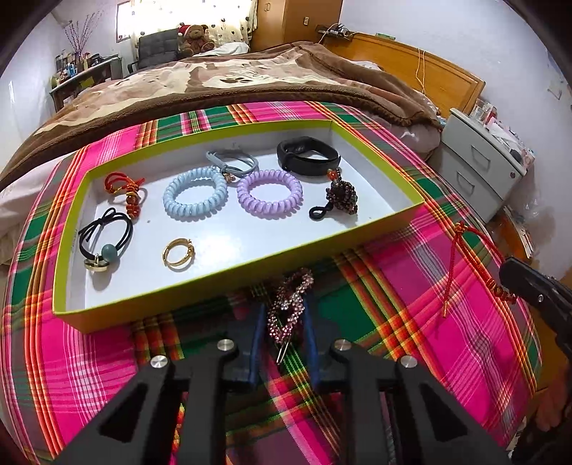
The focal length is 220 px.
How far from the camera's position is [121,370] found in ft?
0.288

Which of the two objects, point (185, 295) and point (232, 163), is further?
point (232, 163)

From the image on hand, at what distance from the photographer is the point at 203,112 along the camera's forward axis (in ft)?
0.928

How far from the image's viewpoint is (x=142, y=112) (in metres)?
0.332

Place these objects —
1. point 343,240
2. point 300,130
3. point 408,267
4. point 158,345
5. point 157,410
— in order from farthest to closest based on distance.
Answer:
point 300,130, point 408,267, point 343,240, point 158,345, point 157,410

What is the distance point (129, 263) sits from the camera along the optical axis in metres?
0.127

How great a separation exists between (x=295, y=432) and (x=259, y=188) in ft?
0.588

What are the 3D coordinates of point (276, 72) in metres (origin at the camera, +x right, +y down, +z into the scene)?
(-0.031, -0.868, 0.847)

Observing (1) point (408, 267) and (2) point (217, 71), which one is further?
(2) point (217, 71)

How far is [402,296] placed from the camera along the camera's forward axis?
140mm

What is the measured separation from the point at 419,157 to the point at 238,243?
1.032 ft

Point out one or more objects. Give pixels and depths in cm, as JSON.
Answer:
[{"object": "teal bead", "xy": [109, 253], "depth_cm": 11.8}, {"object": "green-rimmed tray", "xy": [250, 267], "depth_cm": 10.9}, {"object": "beaded hair clip", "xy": [288, 308], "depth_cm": 12.0}, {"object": "plaid bedspread", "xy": [411, 272], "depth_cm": 15.4}]

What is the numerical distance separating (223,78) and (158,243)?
0.880 metres

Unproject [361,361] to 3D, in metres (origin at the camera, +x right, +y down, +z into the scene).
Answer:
(0.028, 0.042, 0.068)

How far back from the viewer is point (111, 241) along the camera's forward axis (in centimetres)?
13.6

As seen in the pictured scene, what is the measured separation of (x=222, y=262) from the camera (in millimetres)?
138

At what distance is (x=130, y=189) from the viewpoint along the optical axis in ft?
0.461

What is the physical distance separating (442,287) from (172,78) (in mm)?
1151
